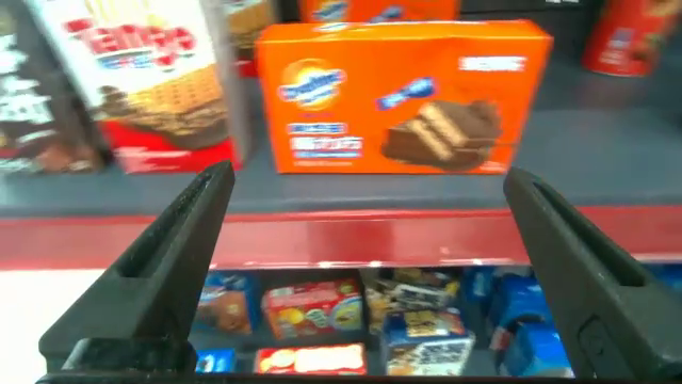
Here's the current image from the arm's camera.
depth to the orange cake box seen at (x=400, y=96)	9.1 inches
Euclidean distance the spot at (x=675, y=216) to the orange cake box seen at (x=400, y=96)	8.1 inches
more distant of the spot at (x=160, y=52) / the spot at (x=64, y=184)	The spot at (x=64, y=184)
